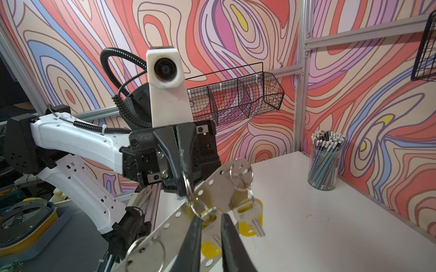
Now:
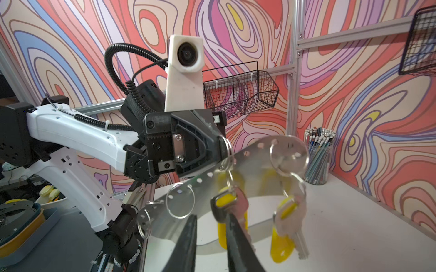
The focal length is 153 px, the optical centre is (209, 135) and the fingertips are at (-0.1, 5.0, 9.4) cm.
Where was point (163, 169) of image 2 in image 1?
[152, 181]
